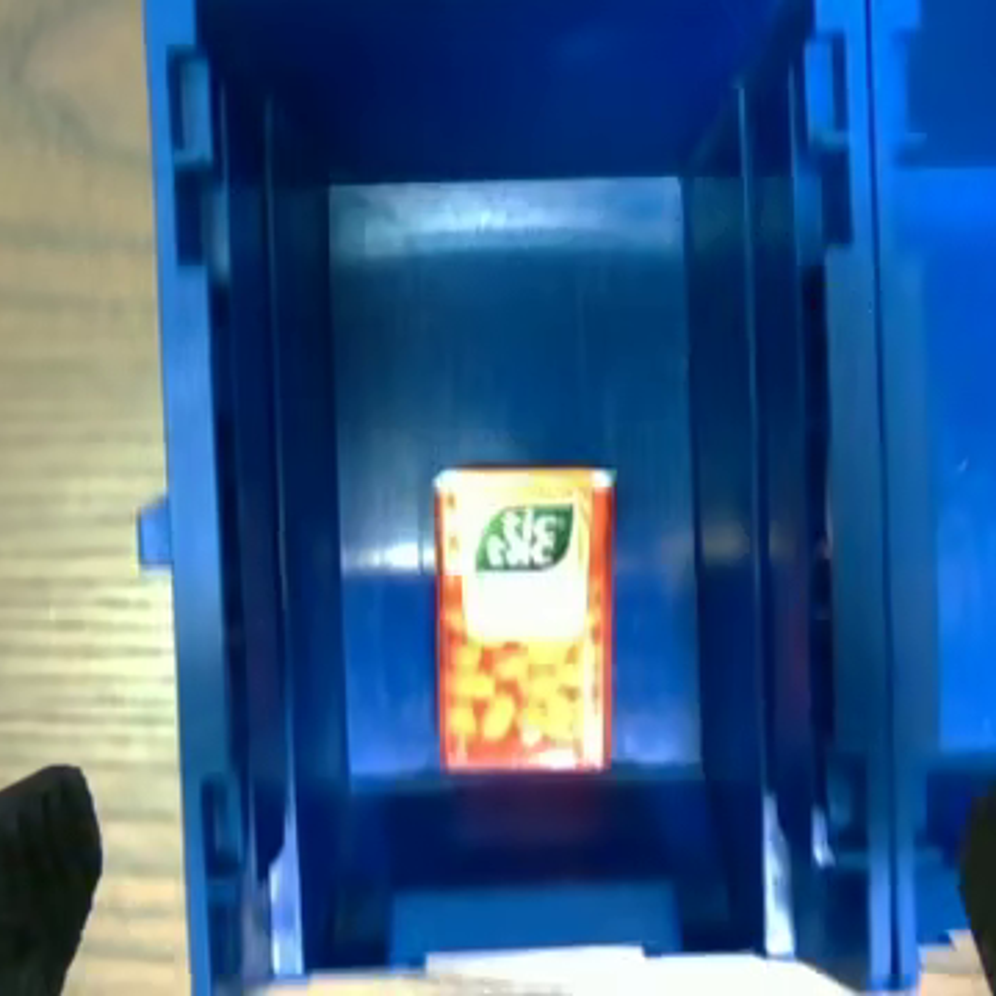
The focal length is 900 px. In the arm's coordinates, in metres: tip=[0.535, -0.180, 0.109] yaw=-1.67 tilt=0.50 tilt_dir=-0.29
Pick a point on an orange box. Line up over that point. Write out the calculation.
Orange box: pixel (524, 521)
Going straight down, the gripper lands at: (495, 696)
Error right in the image ≈ 0.005 m
Error up in the image ≈ 0.034 m
Image right, in the arm's axes = (cos(yaw), sin(yaw)) = (cos(-1.67), sin(-1.67)) = (-0.099, -0.995)
Image up, in the arm's axes = (-sin(yaw), cos(yaw)) = (0.995, -0.099)
Move = error right × image right + error up × image up = 0.005 × (-0.099, -0.995) + 0.034 × (0.995, -0.099) = (0.033, -0.008) m
Goal = tip + move = (0.535, -0.180) + (0.033, -0.008) = (0.568, -0.188) m
Distance to move = √(0.033² + (-0.008)²) = 0.034 m
Lined up before the move (within 0.02 m)? 0.034 ≥ 0.02, so no
